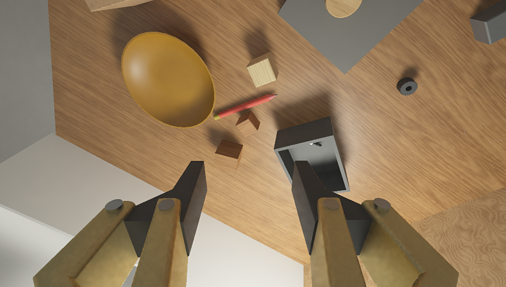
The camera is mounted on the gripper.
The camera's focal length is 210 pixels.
<question>gripper-frame offset to pixel [264, 61]? Use a full sentence.</question>
<answer>For the tool tip to get to pixel [264, 61], move it 1.0 in right, 0.6 in up and 11.3 in forward.</answer>
<question>Work out how far the gripper fingertips are from the bowl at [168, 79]. Use a full sentence.</question>
<answer>The bowl lies roughly 16.1 in from the fingertips.</answer>
<question>What is the up/down distance the TCP must travel in the tool frame to align with the box at [347, 31]? Use a full sentence.</question>
<answer>According to the wrist camera, the box at [347, 31] sits relative to the claw's center line at 2.3 in up.</answer>
<question>If the end effector wanted to touch the block at [490, 23], how should it shift along each of its own axes? Use a full sentence.</question>
<answer>Expressed in the hand's own frame, the displacement to the block at [490, 23] is 11.8 in right, 2.6 in up and 8.8 in forward.</answer>
